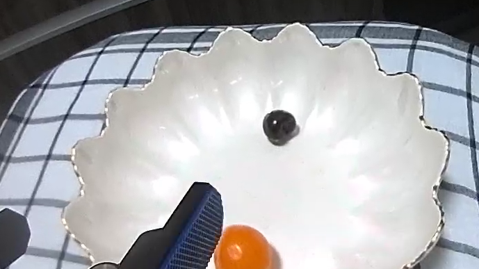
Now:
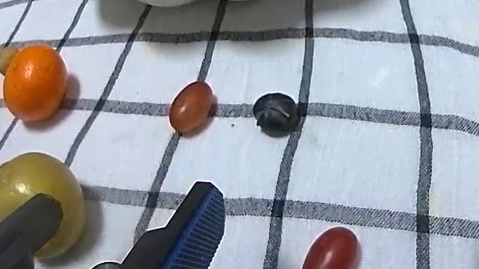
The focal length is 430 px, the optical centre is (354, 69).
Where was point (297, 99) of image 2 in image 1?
out of view
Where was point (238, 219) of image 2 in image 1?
out of view
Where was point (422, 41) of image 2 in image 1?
out of view
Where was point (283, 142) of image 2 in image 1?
out of view
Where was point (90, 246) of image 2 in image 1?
out of view
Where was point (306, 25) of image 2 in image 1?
out of view
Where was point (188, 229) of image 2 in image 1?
on the gripper
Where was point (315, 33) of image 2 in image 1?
out of view
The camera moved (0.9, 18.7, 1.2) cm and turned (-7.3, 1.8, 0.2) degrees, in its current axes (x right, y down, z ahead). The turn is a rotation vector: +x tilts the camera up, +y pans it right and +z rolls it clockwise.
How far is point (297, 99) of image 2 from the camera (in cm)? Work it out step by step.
In image 1: out of view, so can't triangulate
Depth by eye ≈ 22.0 cm
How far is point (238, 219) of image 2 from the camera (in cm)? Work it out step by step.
In image 1: out of view, so can't triangulate
Depth by eye ≈ 17.7 cm
